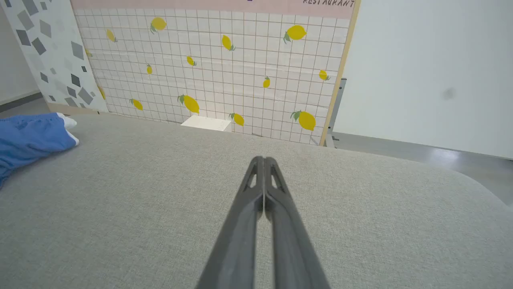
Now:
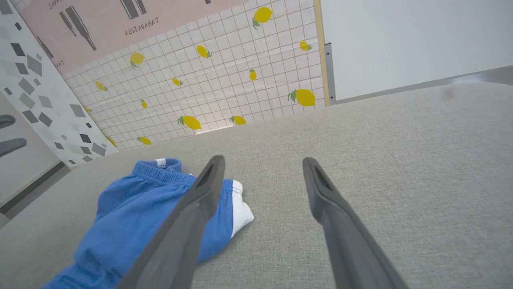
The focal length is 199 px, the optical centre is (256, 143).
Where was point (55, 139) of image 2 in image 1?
[43, 70]
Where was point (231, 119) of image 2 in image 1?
[231, 114]
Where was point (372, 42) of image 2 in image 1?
[382, 92]
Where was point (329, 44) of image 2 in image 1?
[345, 79]
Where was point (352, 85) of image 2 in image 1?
[351, 123]
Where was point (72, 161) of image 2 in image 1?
[53, 97]
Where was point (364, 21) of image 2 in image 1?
[383, 71]
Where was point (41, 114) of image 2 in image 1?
[37, 39]
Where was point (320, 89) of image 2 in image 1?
[323, 118]
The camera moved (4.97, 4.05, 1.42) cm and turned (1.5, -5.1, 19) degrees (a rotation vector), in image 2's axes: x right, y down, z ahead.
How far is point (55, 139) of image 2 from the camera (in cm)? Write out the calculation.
Match in image 1: (43, 70)
Lens distortion: too large to triangulate
Depth by eye ≈ 125.2 cm
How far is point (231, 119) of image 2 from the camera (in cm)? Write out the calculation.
Match in image 1: (231, 114)
Lens distortion: small
With the camera's turn undone = (231, 114) rotated by (-1.5, 5.1, -19) degrees = (241, 126)
Parallax in x = 241 − 231 = 10 px
Pixels from centre = 241 − 256 = -15 px
Depth = (focal length × move right − pixels from centre × move ahead) / parallax = (199 × 4.97 − (-15) × 1.42) / 10 = (989.03 − (-21.3)) / 10 = 1010.33 / 10 = 101.0 cm
